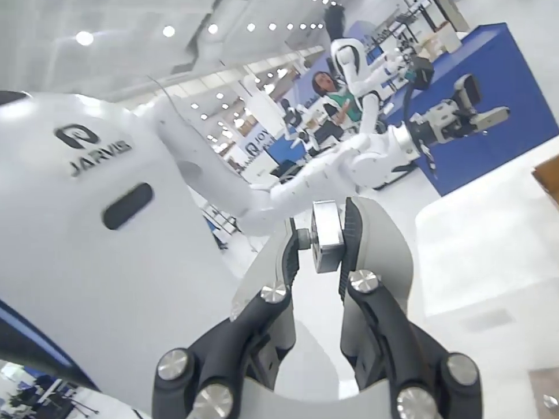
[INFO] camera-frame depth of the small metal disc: 0.120 metres
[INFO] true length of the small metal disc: 0.033 metres
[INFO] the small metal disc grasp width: 0.013 metres
